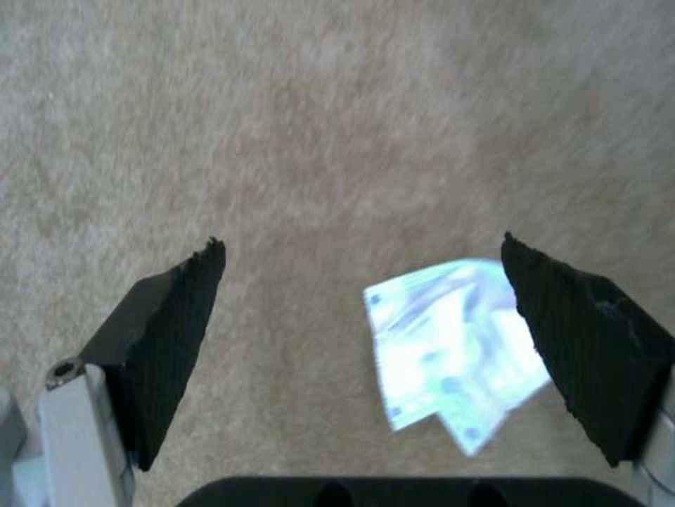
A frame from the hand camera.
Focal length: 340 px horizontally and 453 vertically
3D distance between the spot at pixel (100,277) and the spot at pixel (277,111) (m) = 0.185
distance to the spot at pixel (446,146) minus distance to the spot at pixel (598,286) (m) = 0.213
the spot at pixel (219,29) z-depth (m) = 0.348
